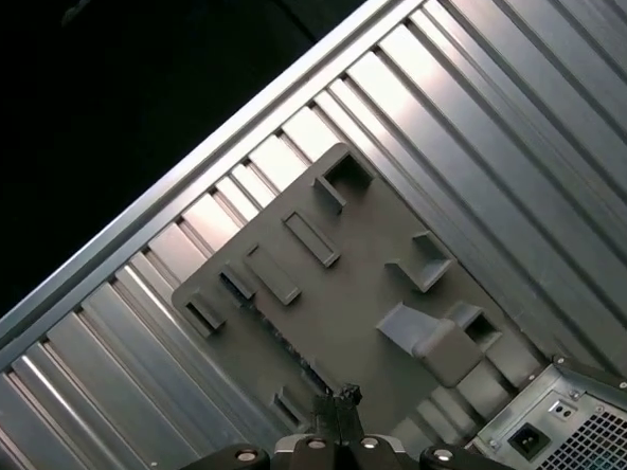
the spot at (478, 425) camera range (centimeters) = 37
measured distance the spot at (478, 425) to the spot at (28, 341) (centimeters) = 41
the spot at (316, 180) camera distance (centimeters) = 35
